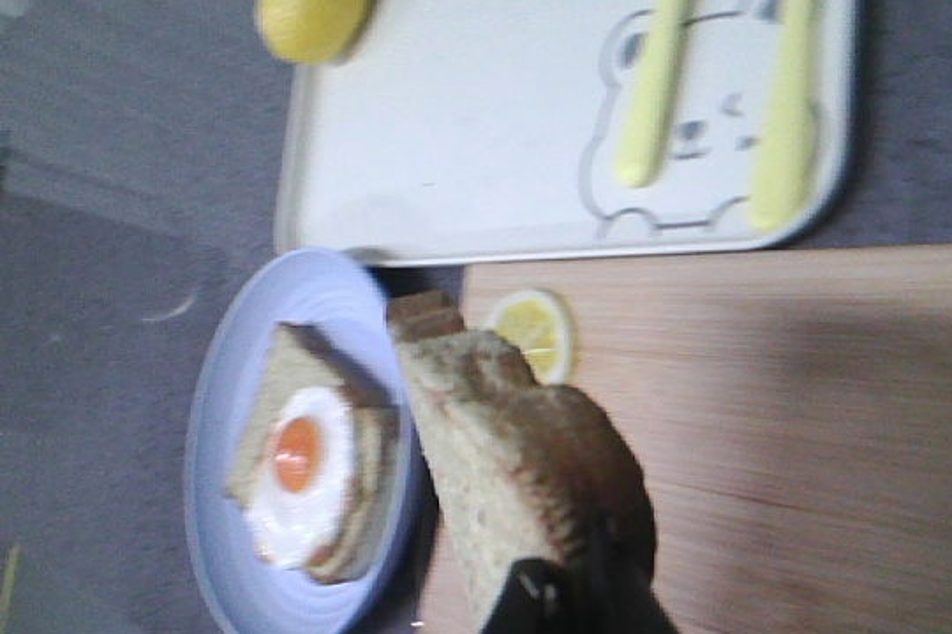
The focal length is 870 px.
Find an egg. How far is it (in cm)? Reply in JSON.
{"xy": [307, 471], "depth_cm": 44.1}
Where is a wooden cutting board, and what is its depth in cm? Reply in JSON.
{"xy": [878, 435], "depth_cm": 26.3}
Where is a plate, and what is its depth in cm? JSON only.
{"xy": [275, 611], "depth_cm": 48.5}
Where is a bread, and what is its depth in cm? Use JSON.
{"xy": [304, 360], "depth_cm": 48.0}
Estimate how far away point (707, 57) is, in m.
0.352
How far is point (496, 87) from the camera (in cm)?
44.1
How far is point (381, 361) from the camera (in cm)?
46.7
